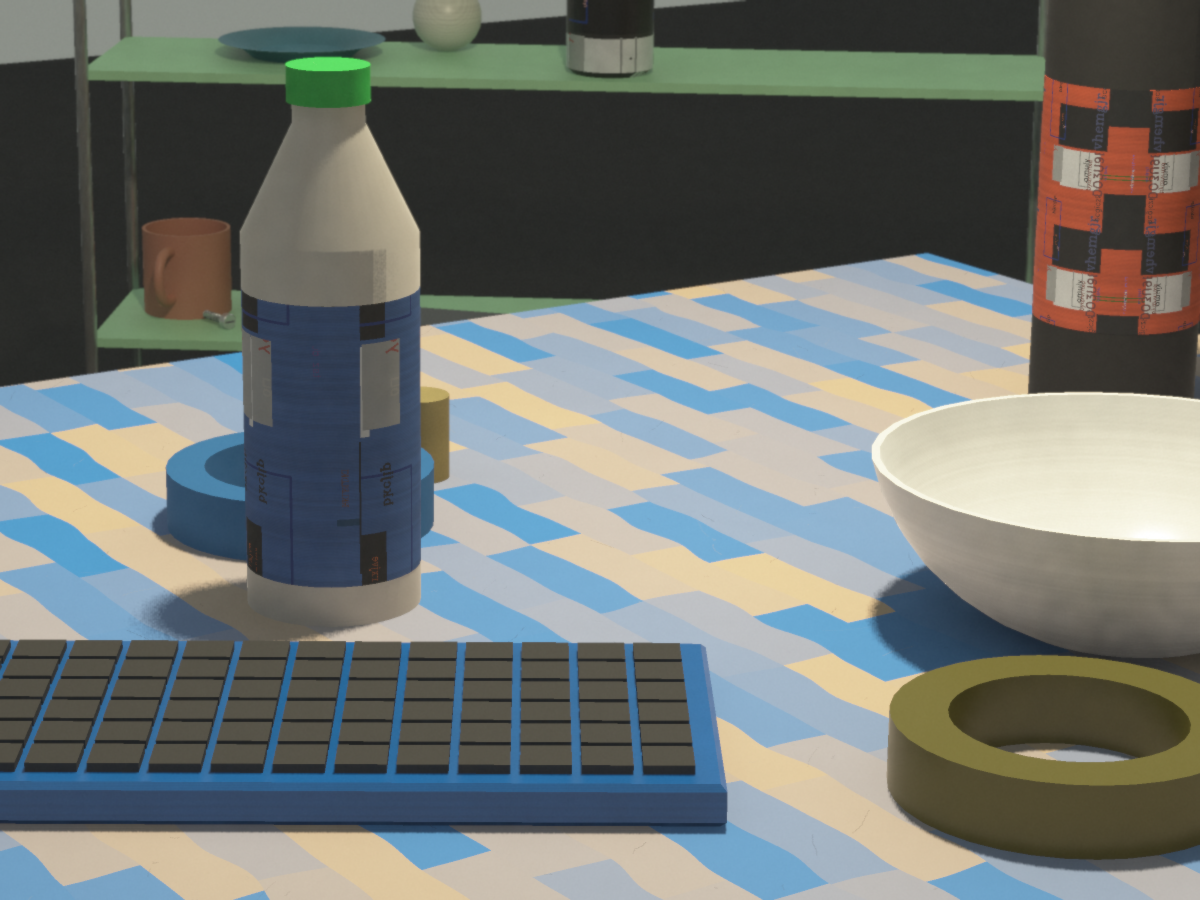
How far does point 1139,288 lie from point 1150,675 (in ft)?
1.31

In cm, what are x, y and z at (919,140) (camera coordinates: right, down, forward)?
(55.2, -53.5, 539.7)

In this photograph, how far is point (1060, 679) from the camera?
1.02m

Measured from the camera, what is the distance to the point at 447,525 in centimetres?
124.7

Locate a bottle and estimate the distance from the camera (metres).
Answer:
(331,367), 1.103 metres

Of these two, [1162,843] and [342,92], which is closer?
[1162,843]

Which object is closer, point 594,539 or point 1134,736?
point 1134,736

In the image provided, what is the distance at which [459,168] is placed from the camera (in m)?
5.11

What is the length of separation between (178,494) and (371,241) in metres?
0.17

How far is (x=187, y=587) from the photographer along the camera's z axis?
3.839 feet

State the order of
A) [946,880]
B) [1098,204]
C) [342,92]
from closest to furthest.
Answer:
[946,880] → [342,92] → [1098,204]

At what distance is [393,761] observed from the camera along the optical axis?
3.183 ft

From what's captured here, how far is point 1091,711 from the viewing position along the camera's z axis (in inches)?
40.30

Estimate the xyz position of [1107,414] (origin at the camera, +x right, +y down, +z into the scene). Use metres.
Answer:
(0.198, -0.014, 1.220)

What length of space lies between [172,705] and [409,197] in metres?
3.91

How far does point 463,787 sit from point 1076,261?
1.786 feet

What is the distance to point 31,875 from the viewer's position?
91.8 cm

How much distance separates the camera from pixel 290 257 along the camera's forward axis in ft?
3.59
